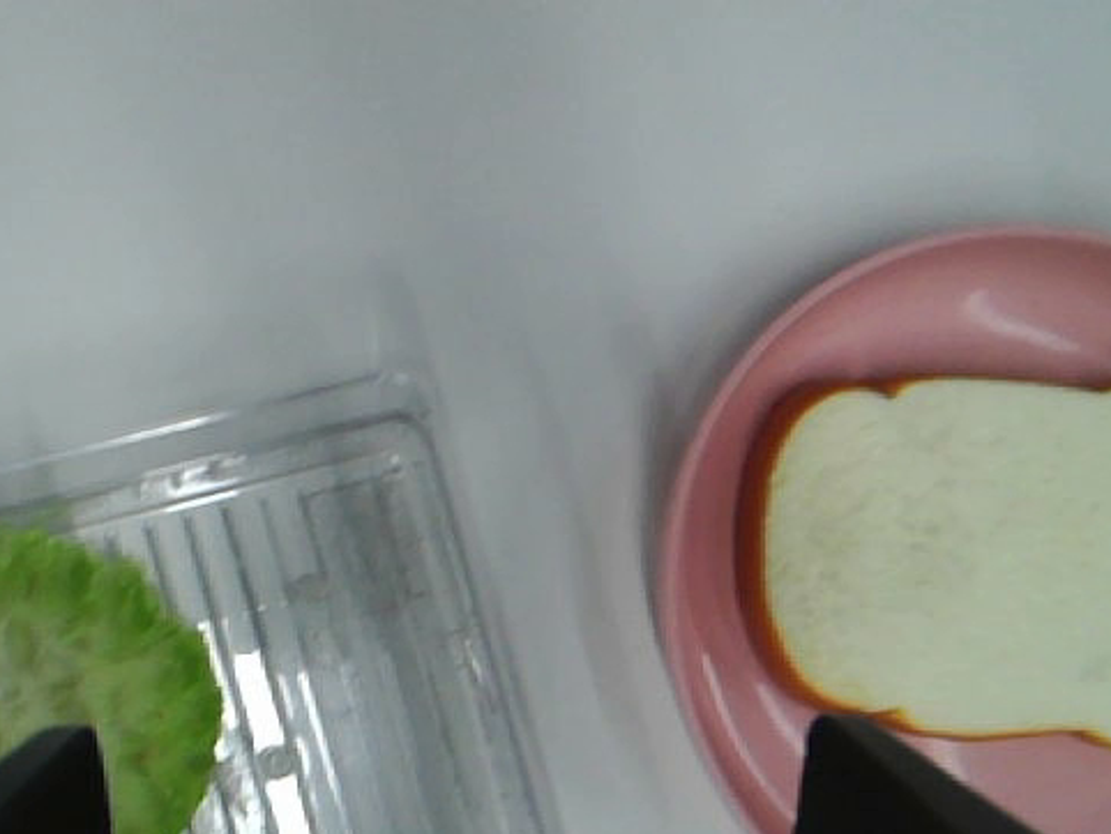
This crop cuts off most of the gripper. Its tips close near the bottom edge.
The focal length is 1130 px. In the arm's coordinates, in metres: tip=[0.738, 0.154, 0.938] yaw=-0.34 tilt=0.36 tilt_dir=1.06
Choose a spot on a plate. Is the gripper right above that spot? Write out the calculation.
Plate: pixel (1049, 305)
Where the gripper would land: (387, 604)
Gap right in the image ~ 0.189 m
Gap up in the image ~ 0.090 m
Image right, in the arm's axes = (cos(yaw), sin(yaw)) = (cos(-0.34), sin(-0.34)) = (0.943, -0.333)
Image up, in the arm's axes = (-sin(yaw), cos(yaw)) = (0.333, 0.943)
Move = gap right * image right + gap up * image up = 0.189 * (0.943, -0.333) + 0.090 * (0.333, 0.943) = (0.208, 0.022) m
Target = tip + move = (0.738, 0.154) + (0.208, 0.022) = (0.946, 0.176) m
Distance to move = sqrt(0.208**2 + 0.022**2) = 0.209 m
Lined up (within 0.02 m)? 0.209 >= 0.02, so no
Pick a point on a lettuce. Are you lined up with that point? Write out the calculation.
Lettuce: pixel (31, 632)
Where the gripper would land: (387, 604)
Gap right in the image ~ -0.094 m
Gap up in the image ~ -0.006 m
Image right, in the arm's axes = (cos(yaw), sin(yaw)) = (cos(-0.34), sin(-0.34)) = (0.943, -0.333)
Image up, in the arm's axes = (-sin(yaw), cos(yaw)) = (0.333, 0.943)
Move = gap right * image right + gap up * image up = -0.094 * (0.943, -0.333) + (-0.006) * (0.333, 0.943) = (-0.091, 0.026) m
Target = tip + move = (0.738, 0.154) + (-0.091, 0.026) = (0.647, 0.180) m
Distance to move = sqrt((-0.091)**2 + 0.026**2) = 0.095 m
Lined up (within 0.02 m)? 0.095 >= 0.02, so no
